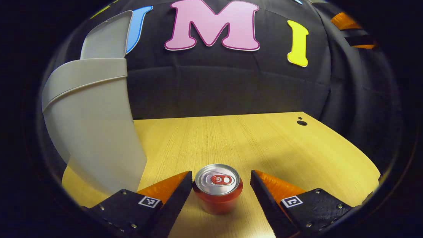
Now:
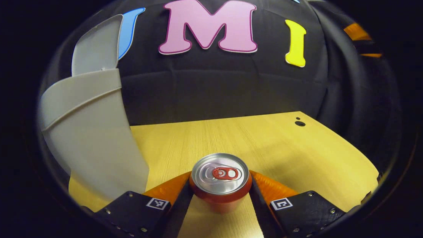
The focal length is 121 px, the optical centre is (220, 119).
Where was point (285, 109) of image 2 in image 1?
[288, 109]
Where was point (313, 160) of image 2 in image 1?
[315, 158]
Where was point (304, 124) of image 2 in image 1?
[306, 123]
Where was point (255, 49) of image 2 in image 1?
[258, 48]
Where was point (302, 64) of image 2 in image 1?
[305, 64]
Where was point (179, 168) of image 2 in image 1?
[177, 160]
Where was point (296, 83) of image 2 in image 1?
[298, 83]
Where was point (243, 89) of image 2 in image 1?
[245, 87]
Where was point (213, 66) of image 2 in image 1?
[216, 63]
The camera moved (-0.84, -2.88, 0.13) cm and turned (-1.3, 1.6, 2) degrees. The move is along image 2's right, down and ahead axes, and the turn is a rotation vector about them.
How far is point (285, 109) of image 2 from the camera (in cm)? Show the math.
In image 1: (288, 109)
Lens distortion: too large to triangulate
Estimated depth ≈ 59.8 cm
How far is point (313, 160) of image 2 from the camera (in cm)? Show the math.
In image 1: (315, 158)
Lens distortion: too large to triangulate
Estimated depth ≈ 29.3 cm
